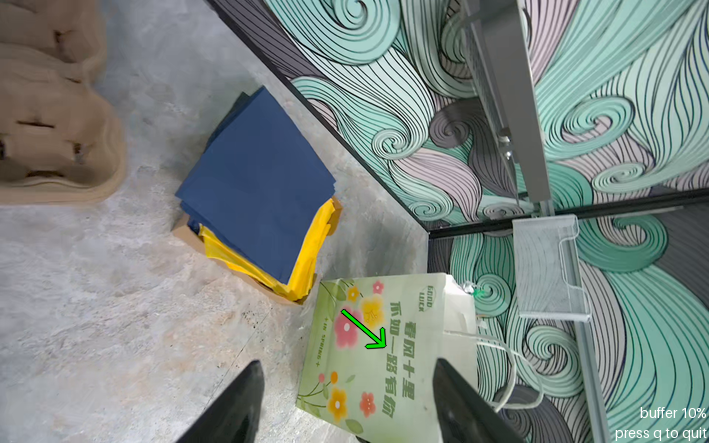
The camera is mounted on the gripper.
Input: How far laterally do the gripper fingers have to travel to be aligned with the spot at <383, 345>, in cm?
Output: 5.3cm right
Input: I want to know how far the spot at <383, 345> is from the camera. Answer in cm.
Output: About 36.8cm
